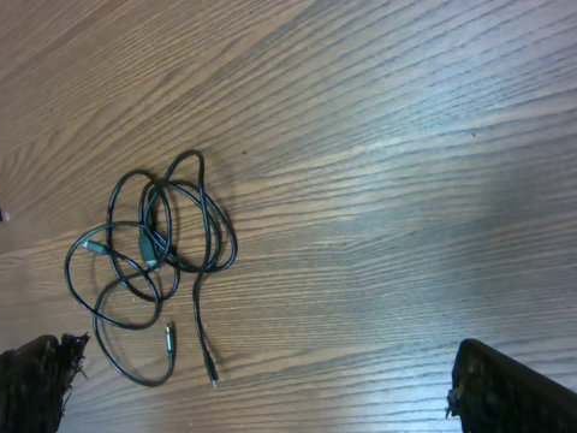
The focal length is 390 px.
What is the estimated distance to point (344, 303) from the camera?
1.098 feet

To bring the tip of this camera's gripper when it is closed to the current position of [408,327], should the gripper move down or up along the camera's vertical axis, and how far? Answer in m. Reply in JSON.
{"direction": "down", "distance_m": 0.054}

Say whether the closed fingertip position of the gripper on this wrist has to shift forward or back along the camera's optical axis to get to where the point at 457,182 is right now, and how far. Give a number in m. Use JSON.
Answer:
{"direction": "forward", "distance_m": 0.191}

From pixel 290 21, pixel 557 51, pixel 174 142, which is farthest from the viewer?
pixel 174 142

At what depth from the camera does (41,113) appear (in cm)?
44.4

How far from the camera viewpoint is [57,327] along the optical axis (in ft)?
1.634

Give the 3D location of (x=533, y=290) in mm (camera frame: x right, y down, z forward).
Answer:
(169, 51, 279)

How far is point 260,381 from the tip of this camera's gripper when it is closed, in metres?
0.316

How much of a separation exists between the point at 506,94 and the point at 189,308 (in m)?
0.335

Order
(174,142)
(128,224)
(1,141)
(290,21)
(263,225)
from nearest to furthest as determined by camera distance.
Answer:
(290,21) < (263,225) < (174,142) < (128,224) < (1,141)

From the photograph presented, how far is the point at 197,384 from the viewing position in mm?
416

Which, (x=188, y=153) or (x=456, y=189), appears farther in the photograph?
(x=188, y=153)

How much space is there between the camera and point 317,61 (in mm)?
310

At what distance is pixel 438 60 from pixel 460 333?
7.91 inches

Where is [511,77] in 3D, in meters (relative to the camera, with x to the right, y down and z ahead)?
(0.146, -0.091, 0.263)

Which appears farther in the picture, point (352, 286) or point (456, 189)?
point (352, 286)

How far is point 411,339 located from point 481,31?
230mm

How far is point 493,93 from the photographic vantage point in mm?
269

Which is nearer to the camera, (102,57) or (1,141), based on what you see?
(102,57)

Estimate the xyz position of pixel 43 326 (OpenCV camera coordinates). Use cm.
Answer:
(-33.4, 15.0, 51.0)

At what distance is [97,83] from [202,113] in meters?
0.139

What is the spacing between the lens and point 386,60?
0.291m

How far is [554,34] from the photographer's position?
0.823 ft

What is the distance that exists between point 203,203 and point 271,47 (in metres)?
0.142

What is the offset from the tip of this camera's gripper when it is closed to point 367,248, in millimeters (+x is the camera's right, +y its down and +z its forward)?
(69, -9, 225)

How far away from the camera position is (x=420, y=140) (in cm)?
29.1

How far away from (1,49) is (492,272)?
58.1 centimetres
